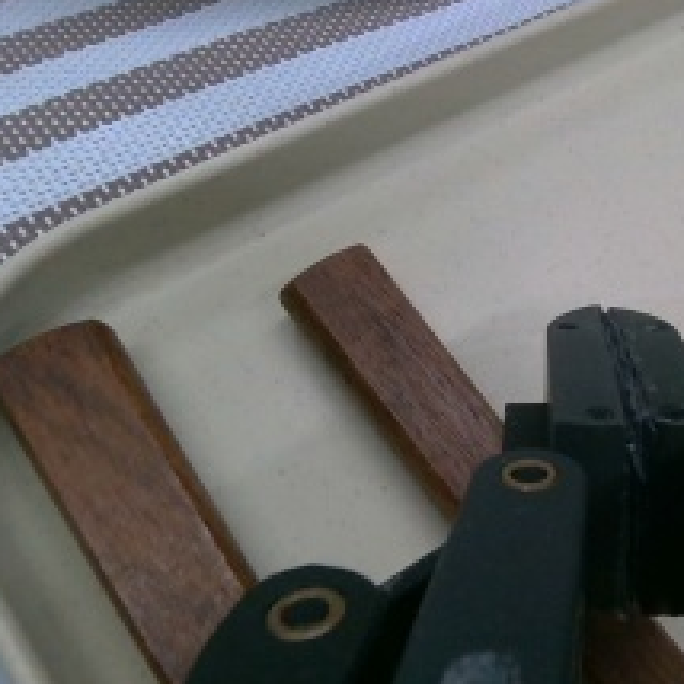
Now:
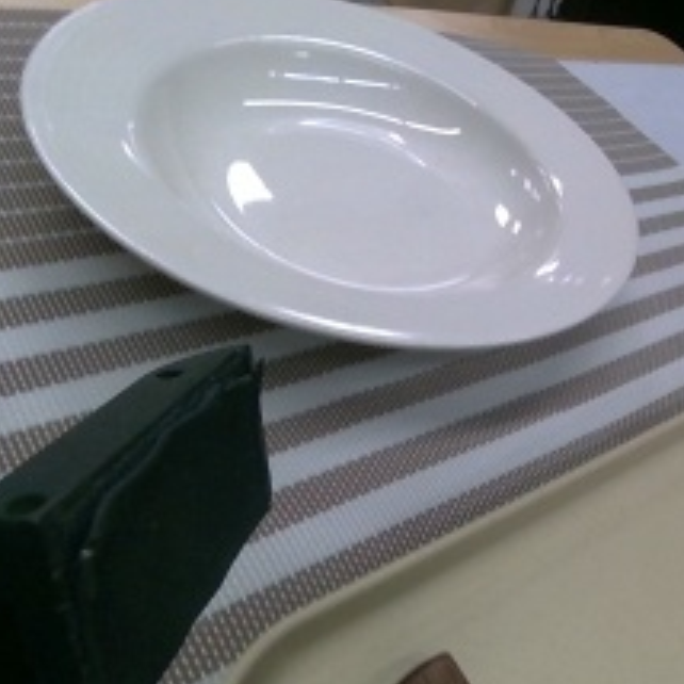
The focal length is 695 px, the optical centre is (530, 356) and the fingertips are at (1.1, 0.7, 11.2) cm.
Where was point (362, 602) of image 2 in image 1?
[200, 208]
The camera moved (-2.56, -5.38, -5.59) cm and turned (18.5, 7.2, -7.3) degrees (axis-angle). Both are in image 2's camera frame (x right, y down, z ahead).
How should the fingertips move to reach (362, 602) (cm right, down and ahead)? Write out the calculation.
Match in image 1: (200, 208)
Lens distortion: small
Without the rotation = (200, 208) rotated by (-18.5, -7.2, 7.3) degrees = (105, 384)
Parallax in x = 105 - 362 = -257 px
Pixels from centre = 105 - 530 = -425 px
Depth = (focal length * move right - pixels from centre * move ahead) / parallax = (695 * (-2.56) - (-425) * (-5.59)) / (-257) = (-1779.2 - 2375.75) / (-257) = -4154.95 / (-257) = 16.2 cm
Right of the camera = (x - centre x) * depth / focal length = (362 - 530) * 16.2 / 695 = -3.9 cm
Down from the camera = (y - centre y) * depth / focal length = (602 - 356) * 16.2 / 695 = 5.7 cm
Offset = (right, down, depth) - fingertips = (-3.9, 5.7, 16.2) - (1.1, 0.7, 11.2) = (-5.0, 5.0, 5.0) cm
Between the fingers? no
